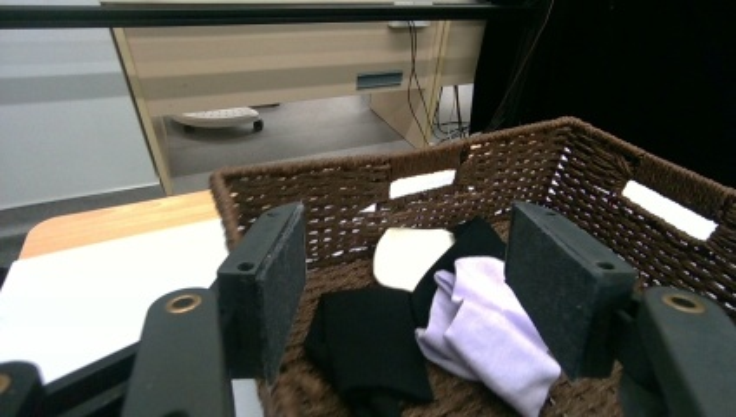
black cloth position in the image ... (365, 339)
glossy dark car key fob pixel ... Not in frame.
the lavender cloth depth from viewpoint (meters) ... 0.261
